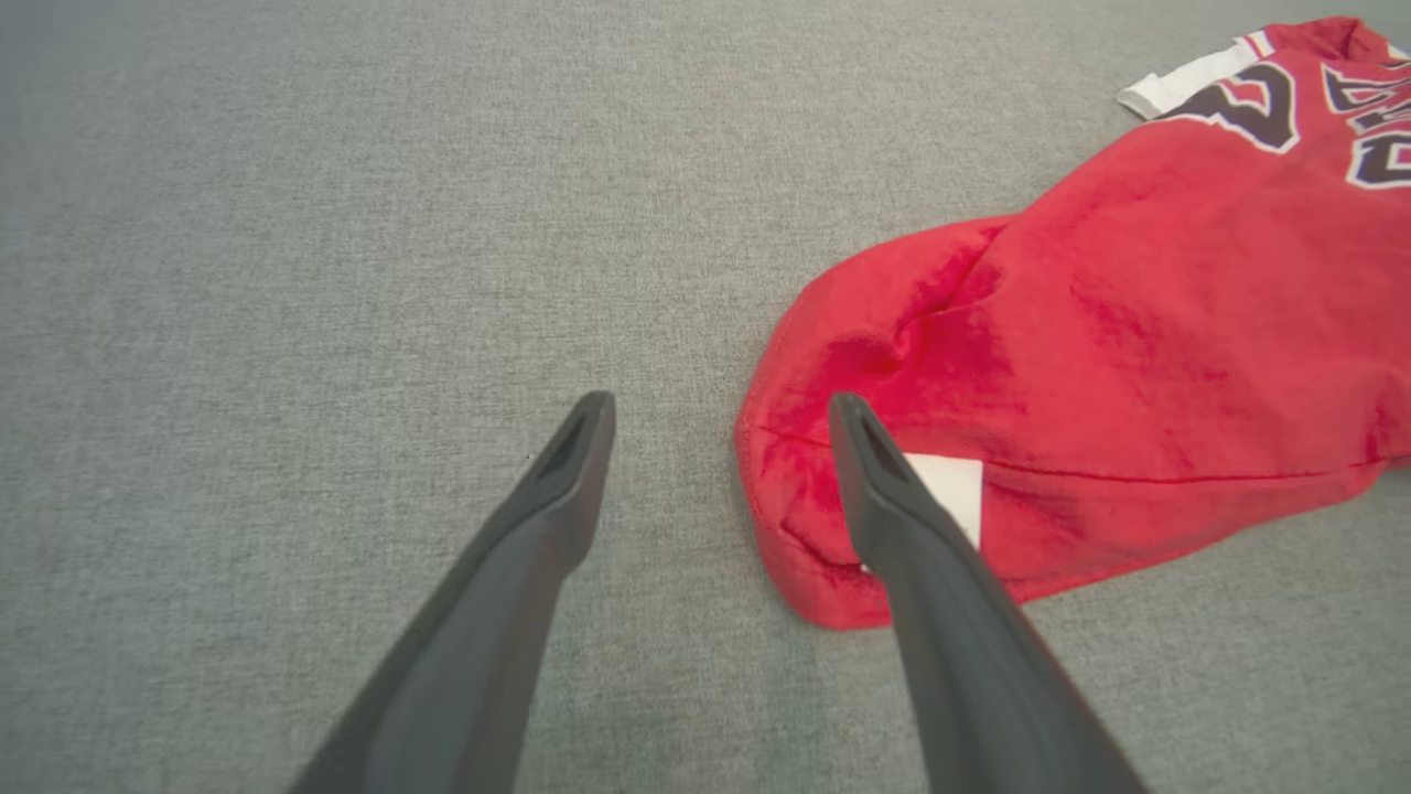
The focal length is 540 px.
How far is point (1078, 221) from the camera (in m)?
0.152
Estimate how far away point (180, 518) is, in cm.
12.6
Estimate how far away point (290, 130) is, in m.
0.182
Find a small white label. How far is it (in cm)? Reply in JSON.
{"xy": [952, 475], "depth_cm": 12.8}
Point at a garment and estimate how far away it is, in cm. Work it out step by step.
Pixel: (1133, 340)
Endpoints: (1047, 194), (1171, 559)
Apparent size = √((1171 − 1047)² + (559 − 194)²) = 385 px
Real size ≈ 10.3 cm
Distance from the camera = focal length × real size / apparent size = 540 × 10.3 / 385 = 14.4 cm
